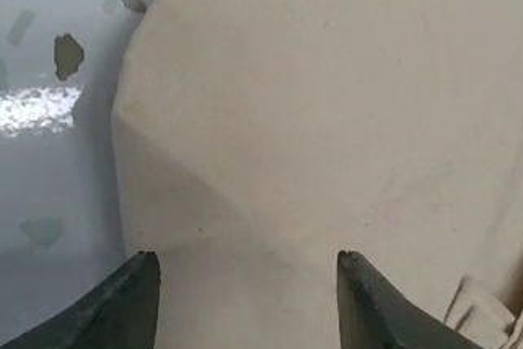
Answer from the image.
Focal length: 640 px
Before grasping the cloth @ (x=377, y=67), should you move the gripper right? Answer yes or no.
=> Yes.
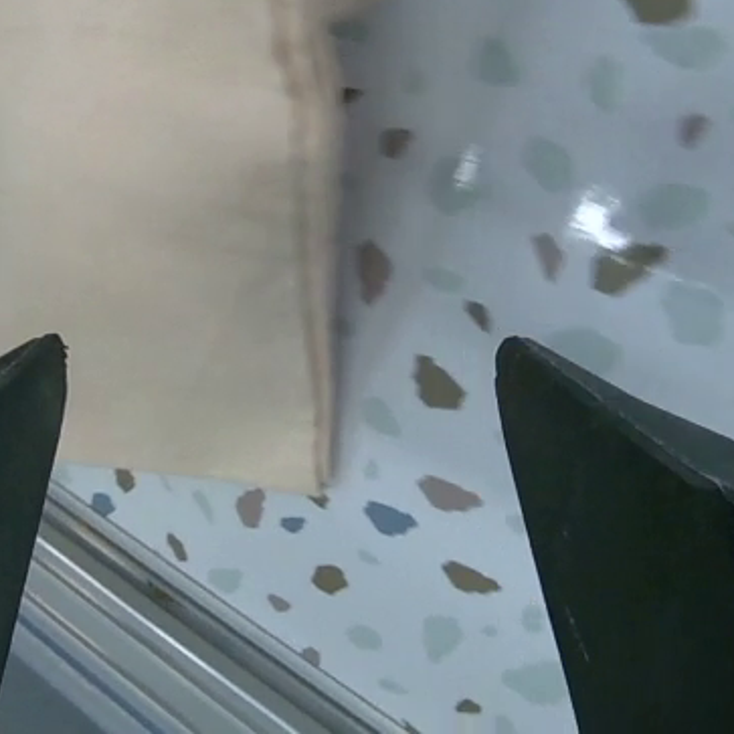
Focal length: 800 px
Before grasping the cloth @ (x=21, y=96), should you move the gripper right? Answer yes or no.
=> No.
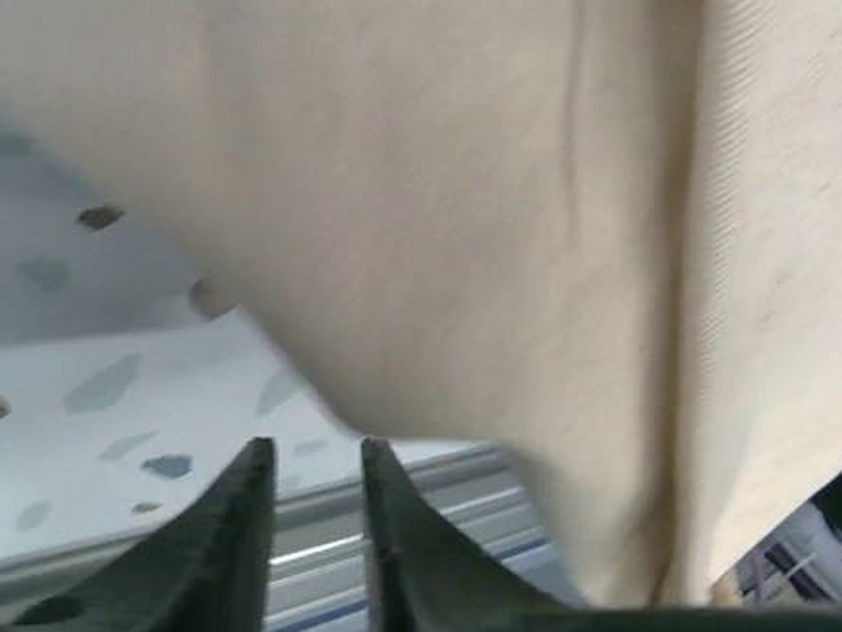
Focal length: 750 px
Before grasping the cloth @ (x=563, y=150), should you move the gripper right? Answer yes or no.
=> Yes.
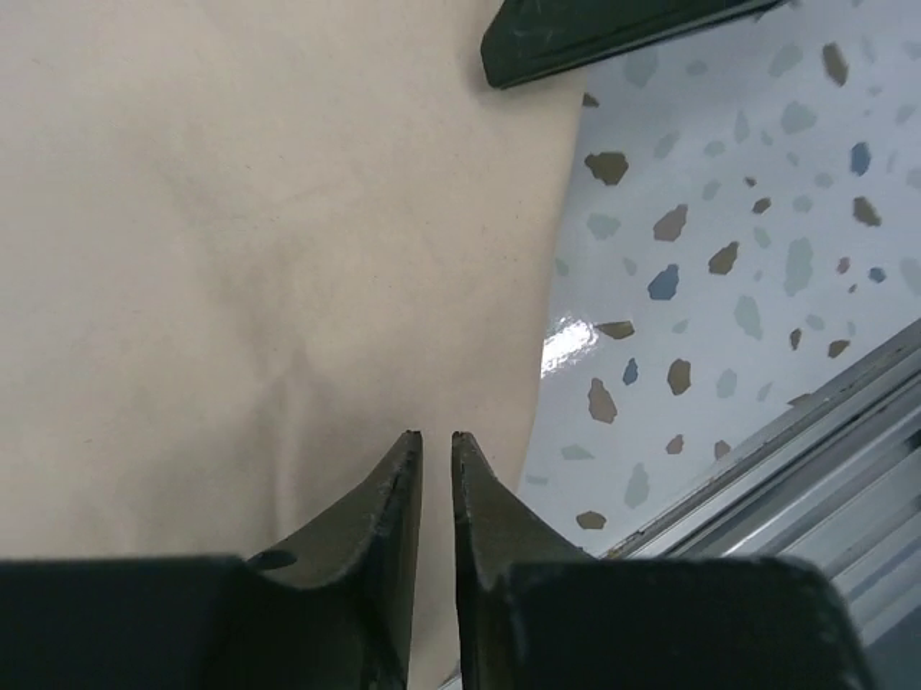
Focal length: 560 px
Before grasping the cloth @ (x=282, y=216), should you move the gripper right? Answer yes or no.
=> No.
